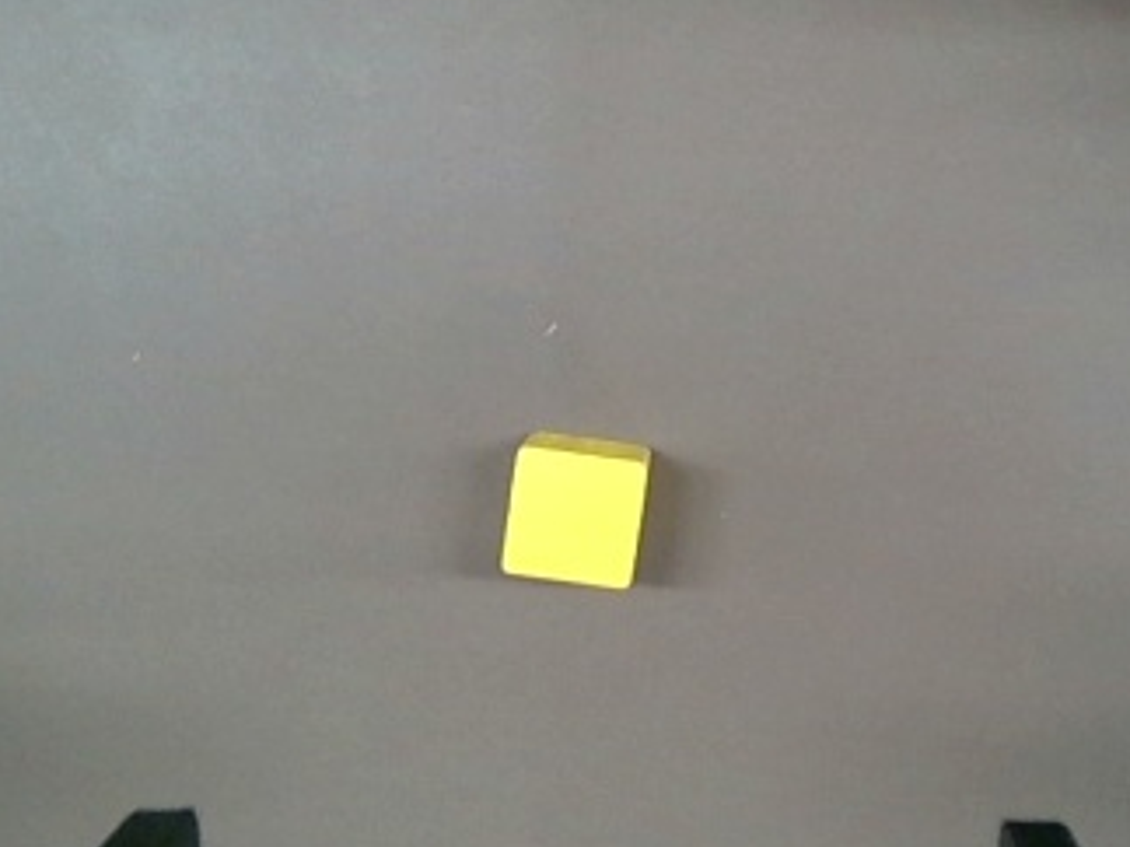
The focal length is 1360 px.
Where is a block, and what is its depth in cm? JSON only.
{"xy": [578, 488], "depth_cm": 50.9}
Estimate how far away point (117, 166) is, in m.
0.555
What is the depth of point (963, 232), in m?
0.550
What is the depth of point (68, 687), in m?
0.572
